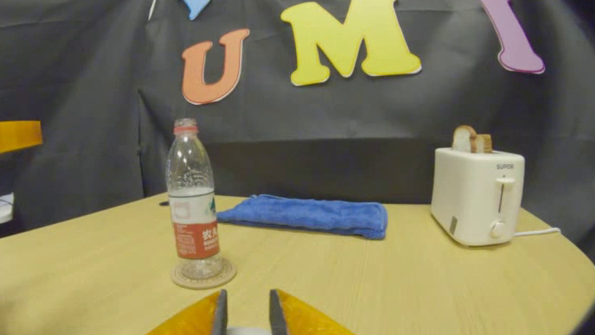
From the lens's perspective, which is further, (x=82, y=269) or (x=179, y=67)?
(x=179, y=67)

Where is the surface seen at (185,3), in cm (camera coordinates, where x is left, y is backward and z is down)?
(47.6, -88.5, -90.5)

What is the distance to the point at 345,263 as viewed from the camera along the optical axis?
0.33 meters

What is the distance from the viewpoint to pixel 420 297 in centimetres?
22.7

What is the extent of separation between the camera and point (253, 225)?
0.49 metres

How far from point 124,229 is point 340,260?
0.45 m

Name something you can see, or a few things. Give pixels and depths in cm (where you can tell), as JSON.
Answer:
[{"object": "folded blue towel", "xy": [308, 214], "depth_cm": 49.1}, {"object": "round coaster", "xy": [203, 277], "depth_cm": 28.0}, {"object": "white toaster", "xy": [477, 195]}]

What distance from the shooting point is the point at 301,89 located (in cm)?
67.1

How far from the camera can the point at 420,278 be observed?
270 millimetres

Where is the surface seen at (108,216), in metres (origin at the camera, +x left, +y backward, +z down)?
(0.505, -0.538, 0.147)

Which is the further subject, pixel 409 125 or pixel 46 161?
pixel 46 161

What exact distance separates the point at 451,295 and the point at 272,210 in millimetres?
392

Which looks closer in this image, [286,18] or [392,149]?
[392,149]

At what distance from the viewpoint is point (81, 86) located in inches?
30.95

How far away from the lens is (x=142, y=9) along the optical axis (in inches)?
37.86

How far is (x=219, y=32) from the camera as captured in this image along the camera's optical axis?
0.80 meters

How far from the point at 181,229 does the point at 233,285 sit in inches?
4.02

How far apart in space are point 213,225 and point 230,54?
0.72 metres
